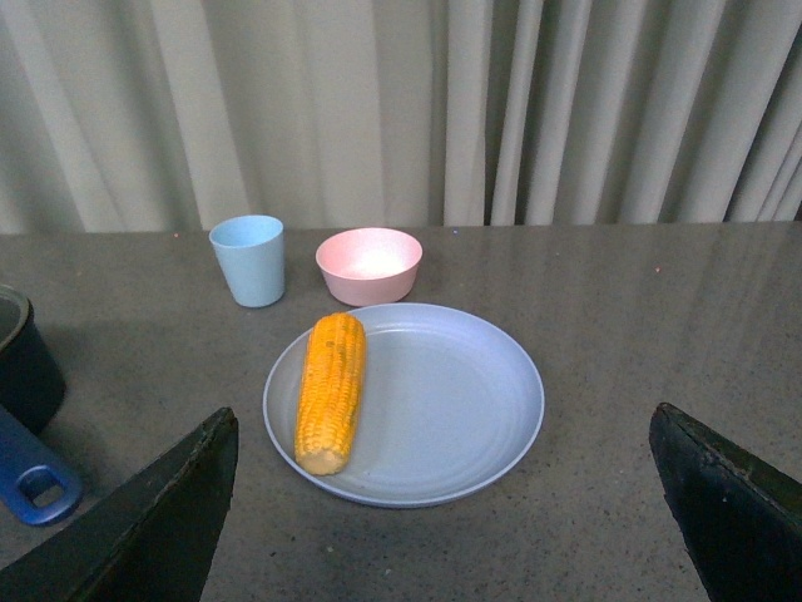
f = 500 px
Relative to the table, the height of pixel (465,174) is eight centimetres.
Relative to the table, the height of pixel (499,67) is twenty-one centimetres.
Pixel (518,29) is twenty-five centimetres above the table.
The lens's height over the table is thirty-one centimetres.
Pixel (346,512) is zero centimetres above the table.
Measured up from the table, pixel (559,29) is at twenty-five centimetres.
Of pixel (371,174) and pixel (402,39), pixel (402,39) is higher.
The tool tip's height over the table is twenty-three centimetres.
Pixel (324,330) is five centimetres above the table.
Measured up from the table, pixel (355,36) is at twenty-five centimetres.
